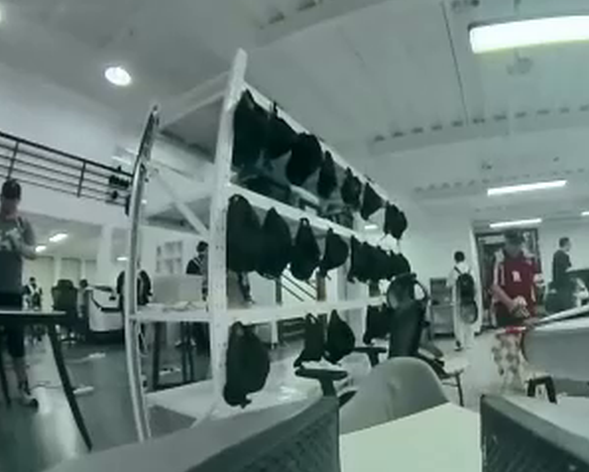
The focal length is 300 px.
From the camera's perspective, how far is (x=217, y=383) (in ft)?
3.096

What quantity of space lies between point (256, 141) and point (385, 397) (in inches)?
43.69

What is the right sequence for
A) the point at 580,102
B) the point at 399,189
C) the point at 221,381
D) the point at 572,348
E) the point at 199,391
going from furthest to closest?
the point at 399,189, the point at 580,102, the point at 199,391, the point at 221,381, the point at 572,348

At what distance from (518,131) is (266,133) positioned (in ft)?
9.832

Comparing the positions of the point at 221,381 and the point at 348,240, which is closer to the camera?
the point at 221,381

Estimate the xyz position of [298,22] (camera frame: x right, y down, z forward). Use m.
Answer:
(-0.070, -1.424, 1.881)

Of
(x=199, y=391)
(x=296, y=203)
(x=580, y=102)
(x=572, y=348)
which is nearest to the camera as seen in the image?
(x=572, y=348)

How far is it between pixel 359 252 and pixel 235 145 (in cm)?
102.8

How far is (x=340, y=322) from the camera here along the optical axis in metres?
1.486

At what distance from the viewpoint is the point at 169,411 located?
1.206 meters

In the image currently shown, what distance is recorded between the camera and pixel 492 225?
4305 millimetres

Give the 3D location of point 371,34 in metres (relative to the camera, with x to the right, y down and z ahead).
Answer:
(0.469, -1.533, 2.021)

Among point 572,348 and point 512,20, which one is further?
point 512,20

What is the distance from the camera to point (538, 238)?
4.212 meters

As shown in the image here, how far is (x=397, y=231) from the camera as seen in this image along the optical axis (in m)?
2.534

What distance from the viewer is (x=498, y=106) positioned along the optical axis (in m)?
2.531

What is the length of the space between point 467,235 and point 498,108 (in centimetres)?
244.6

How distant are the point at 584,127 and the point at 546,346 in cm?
385.6

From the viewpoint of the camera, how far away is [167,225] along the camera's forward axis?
149.9cm

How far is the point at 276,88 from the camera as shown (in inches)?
108.14

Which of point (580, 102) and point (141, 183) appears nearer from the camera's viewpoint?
point (141, 183)

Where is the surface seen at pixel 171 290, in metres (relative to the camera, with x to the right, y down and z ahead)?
(-1.145, 0.480, 2.892)

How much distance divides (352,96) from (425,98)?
0.735 m
